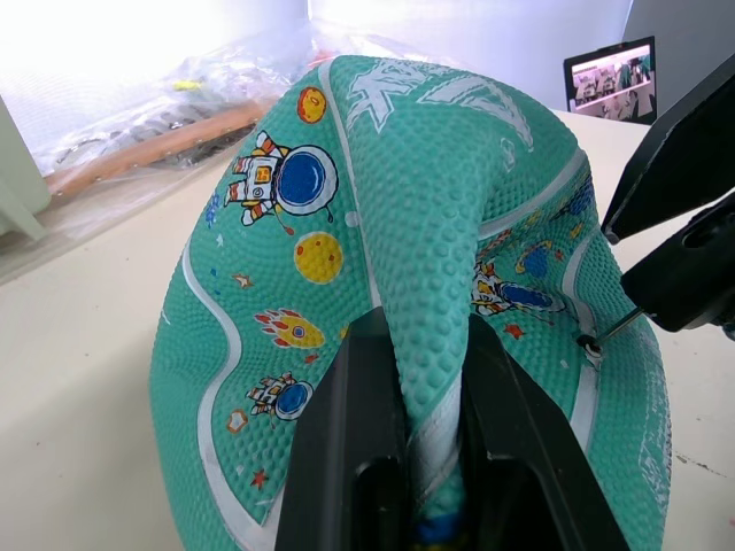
Q: distance between the surface at (202, 475) and the surface at (436, 106)?
Options: 3.7 inches | 2.1 inches
3.7 inches
Can you estimate how far the surface at (192, 428) is from the surface at (105, 351)?
Options: 9.6 inches | 20.7 inches | 14.1 inches | 6.6 inches
6.6 inches
Could you check which is nearer to the camera, the surface at (192, 428) or the surface at (61, 483)?
Options: the surface at (192, 428) | the surface at (61, 483)
the surface at (192, 428)
Find the distance between the surface at (335, 69) and the camera.
Options: 0.5 inches | 1.0 inches | 2.0 inches | 4.2 inches
4.2 inches
What's the length of the vector from the surface at (61, 483) to the surface at (335, 69)?
Options: 16.0 inches | 33.0 inches | 7.8 inches
7.8 inches
Distance of the surface at (252, 168) from the lens?
Options: 21.3 inches | 4.6 inches | 9.9 inches
4.6 inches
Camera-to-surface at (436, 106) range?
Options: 3.4 inches | 1.7 inches
3.4 inches
Report the depth value at the surface at (202, 475).
Options: 1.6 inches | 1.0 inches | 3.9 inches | 2.5 inches
3.9 inches
